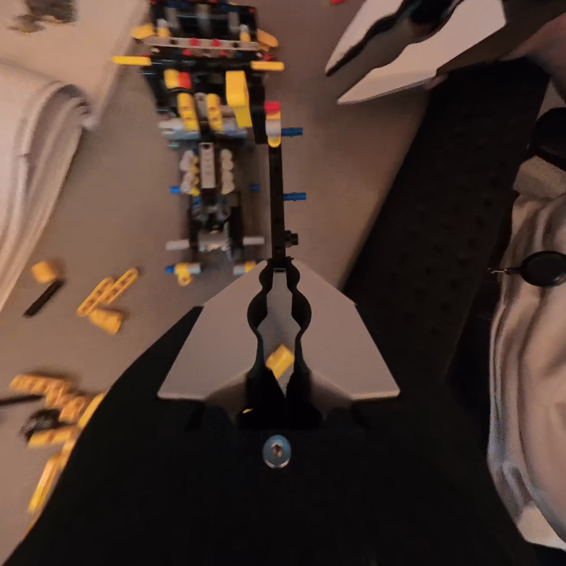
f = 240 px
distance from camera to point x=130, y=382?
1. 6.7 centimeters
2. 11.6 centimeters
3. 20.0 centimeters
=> 1. 6.7 centimeters
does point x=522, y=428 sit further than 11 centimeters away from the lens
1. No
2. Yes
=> 2. Yes
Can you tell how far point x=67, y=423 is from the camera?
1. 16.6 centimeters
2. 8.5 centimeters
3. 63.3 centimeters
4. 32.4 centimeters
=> 1. 16.6 centimeters
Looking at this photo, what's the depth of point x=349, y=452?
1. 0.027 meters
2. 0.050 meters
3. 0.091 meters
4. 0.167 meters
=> 2. 0.050 meters
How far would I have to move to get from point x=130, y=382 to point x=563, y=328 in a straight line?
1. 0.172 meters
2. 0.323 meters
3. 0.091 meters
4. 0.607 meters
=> 2. 0.323 meters
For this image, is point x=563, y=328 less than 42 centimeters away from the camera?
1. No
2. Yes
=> 2. Yes
